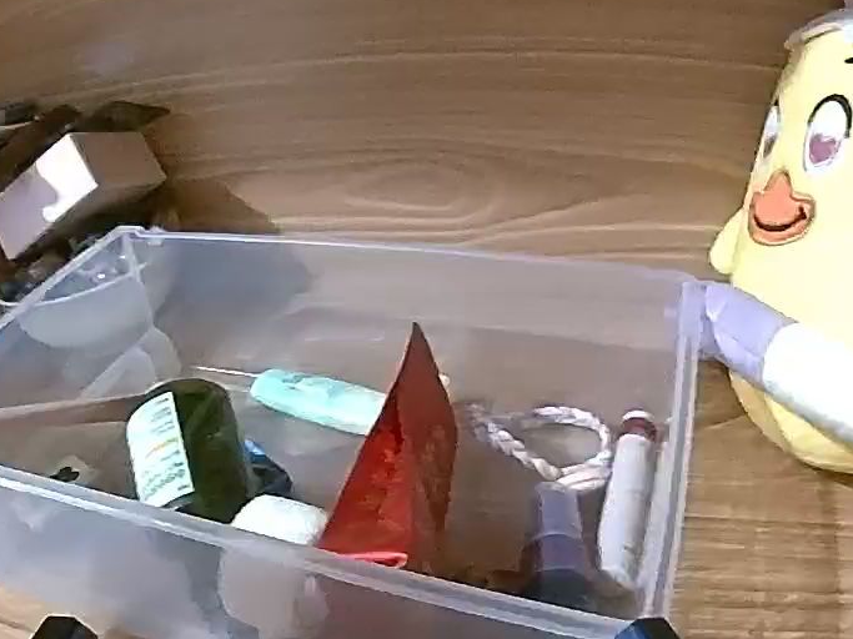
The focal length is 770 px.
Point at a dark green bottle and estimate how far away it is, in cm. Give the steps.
Pixel: (187, 456)
Opposite edges: (131, 464), (242, 443)
Size in the image = sqrt((242 - 131)**2 + (464 - 443)**2) = 113 px
Actual size ~ 3.9 cm
Depth = focal length * actual size / size in the image = 770 * 3.9 / 113 = 26.6 cm
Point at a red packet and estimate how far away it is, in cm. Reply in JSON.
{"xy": [389, 512], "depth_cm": 20.9}
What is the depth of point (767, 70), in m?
0.290
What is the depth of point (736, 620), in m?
0.226
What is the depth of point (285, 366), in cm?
36.0
